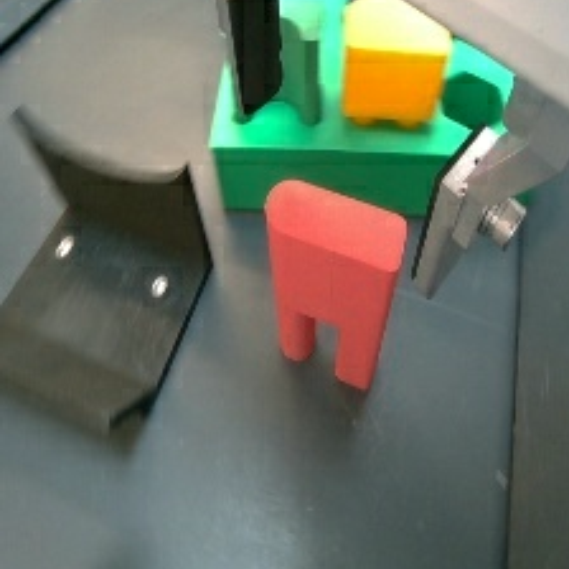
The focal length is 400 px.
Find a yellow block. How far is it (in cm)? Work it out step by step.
Position in the image: (394, 62)
Edge pixels: (342, 55), (449, 58)
Span in pixels = sqrt((449 - 342)**2 + (58 - 55)**2) = 107 px
Real span ~ 6.3 cm
Distance from the camera = focal length * real span / span in pixels = 400 * 6.3 / 107 = 23.6 cm
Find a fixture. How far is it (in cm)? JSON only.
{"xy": [102, 278], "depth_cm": 26.8}
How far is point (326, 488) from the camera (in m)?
0.22
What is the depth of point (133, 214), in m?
0.27
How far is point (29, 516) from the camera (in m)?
0.21
